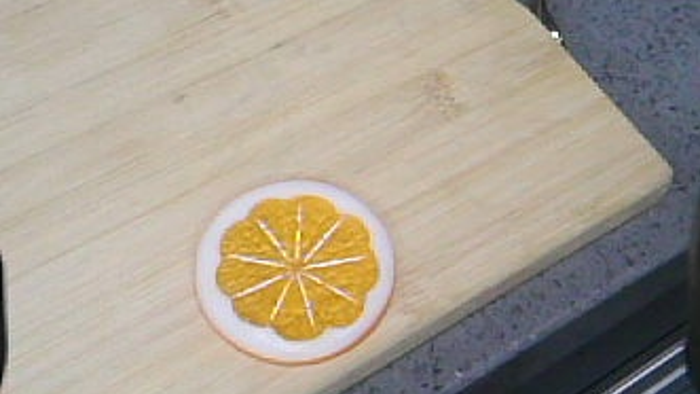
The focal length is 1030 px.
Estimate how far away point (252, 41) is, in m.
0.36
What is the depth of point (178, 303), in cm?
30.0
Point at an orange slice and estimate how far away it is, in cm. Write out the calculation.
Pixel: (297, 255)
Edges: (197, 272), (392, 272)
Apparent size = 392 − 197 = 195 px
Actual size ≈ 5.7 cm
Depth = focal length × actual size ÷ apparent size = 1030 × 5.7 ÷ 195 = 30.1 cm
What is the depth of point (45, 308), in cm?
29.8
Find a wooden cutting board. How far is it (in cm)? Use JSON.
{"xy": [197, 7], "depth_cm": 36.7}
